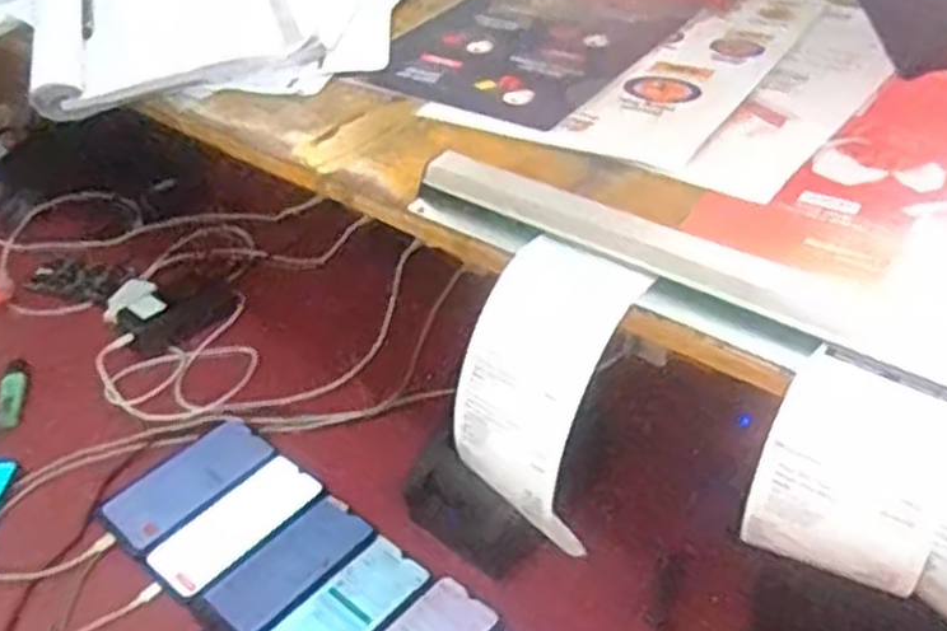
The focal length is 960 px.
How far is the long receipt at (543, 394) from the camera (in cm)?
53.4
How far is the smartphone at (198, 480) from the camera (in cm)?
96.5
